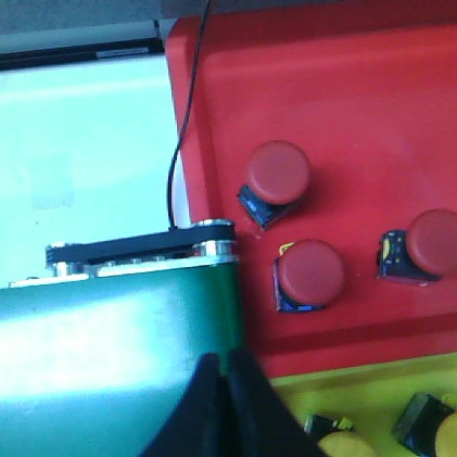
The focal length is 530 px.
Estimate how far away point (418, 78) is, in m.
0.396
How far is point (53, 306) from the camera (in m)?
0.297
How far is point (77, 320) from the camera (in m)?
0.296
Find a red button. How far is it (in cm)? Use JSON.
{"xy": [440, 238], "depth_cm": 29.7}
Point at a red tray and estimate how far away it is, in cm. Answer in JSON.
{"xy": [416, 118], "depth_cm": 39.1}
